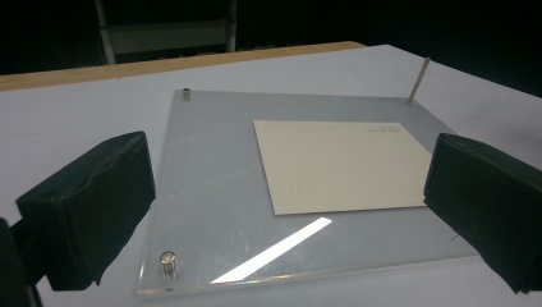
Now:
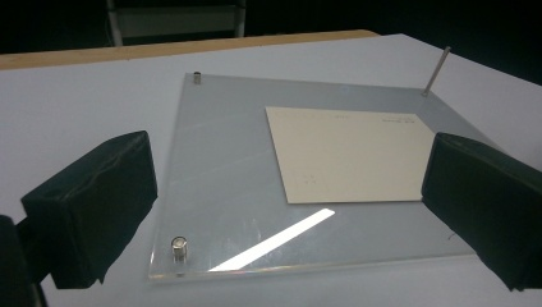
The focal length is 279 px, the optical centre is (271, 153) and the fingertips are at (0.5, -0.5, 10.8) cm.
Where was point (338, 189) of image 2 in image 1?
[327, 199]
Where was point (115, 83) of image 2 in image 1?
[106, 102]
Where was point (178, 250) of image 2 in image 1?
[167, 264]
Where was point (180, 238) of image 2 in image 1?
[169, 253]
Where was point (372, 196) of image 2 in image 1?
[362, 204]
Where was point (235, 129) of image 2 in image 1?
[224, 143]
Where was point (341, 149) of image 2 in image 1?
[329, 159]
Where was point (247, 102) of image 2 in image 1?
[235, 117]
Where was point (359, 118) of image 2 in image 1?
[346, 128]
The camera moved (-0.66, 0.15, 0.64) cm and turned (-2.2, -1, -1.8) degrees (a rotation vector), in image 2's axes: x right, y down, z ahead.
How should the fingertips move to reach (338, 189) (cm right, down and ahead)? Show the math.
In image 1: (327, 199)
Lens distortion: small
With the camera's turn undone = (327, 199) rotated by (2.2, 1, 1.8) degrees = (330, 190)
Parallax in x = 330 - 338 = -8 px, too small to triangulate
Estimated depth ≈ 21.6 cm
Right of the camera = (x - centre x) * depth / focal length = (338 - 271) * 21.6 / 279 = 5.2 cm
Down from the camera = (y - centre y) * depth / focal length = (189 - 153) * 21.6 / 279 = 2.8 cm
From the fingertips = (right, down, depth) - fingertips = (5.2, 2.8, 21.6) - (0.5, -0.5, 10.8) = (4.7, 3.3, 10.8) cm
If I closed now, would that point be between the fingertips? no
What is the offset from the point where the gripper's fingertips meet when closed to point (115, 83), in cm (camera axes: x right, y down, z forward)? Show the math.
In image 1: (106, 102)
Lens distortion: small
With the camera's turn undone = (106, 102) rotated by (2.2, 1, 1.8) degrees = (113, 86)
Parallax in y = 86 - 83 = 3 px, too small to triangulate
Estimated depth ≈ 29.5 cm
Right of the camera = (x - centre x) * depth / focal length = (115 - 271) * 29.5 / 279 = -16.5 cm
Down from the camera = (y - centre y) * depth / focal length = (83 - 153) * 29.5 / 279 = -7.4 cm
From the fingertips = (right, down, depth) - fingertips = (-16.5, -7.4, 29.5) - (0.5, -0.5, 10.8) = (-17.0, -6.9, 18.7) cm
If I closed now, would that point be between the fingertips? no
